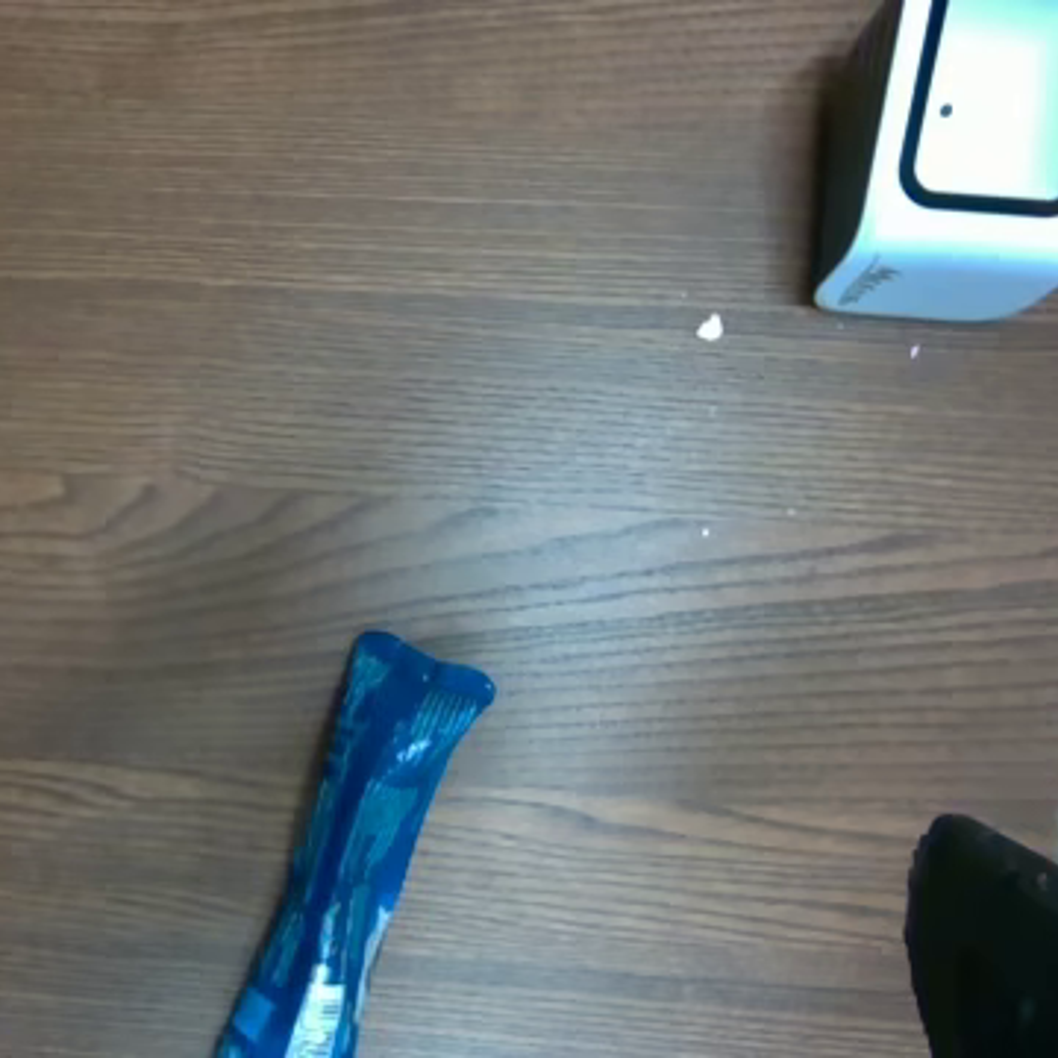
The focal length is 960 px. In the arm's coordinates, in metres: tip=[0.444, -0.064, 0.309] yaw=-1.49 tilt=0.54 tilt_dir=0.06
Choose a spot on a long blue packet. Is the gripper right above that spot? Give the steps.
Long blue packet: at (418, 700)
Where the gripper would land: (379, 680)
Offset right in the image ≈ 0.015 m
Offset up in the image ≈ -0.006 m
Image right, in the arm's axes = (cos(yaw), sin(yaw)) = (cos(-1.49), sin(-1.49)) = (0.081, -0.997)
Image up, in the arm's axes = (-sin(yaw), cos(yaw)) = (0.997, 0.081)
Move = offset right × image right + offset up × image up = 0.015 × (0.081, -0.997) + (-0.006) × (0.997, 0.081) = (-0.005, -0.015) m
Target = tip + move = (0.444, -0.064) + (-0.005, -0.015) = (0.439, -0.079) m
Length of the move = √((-0.005)² + (-0.015)²) = 0.016 m
Lined up (within 0.02 m)? 0.016 < 0.02, so yes
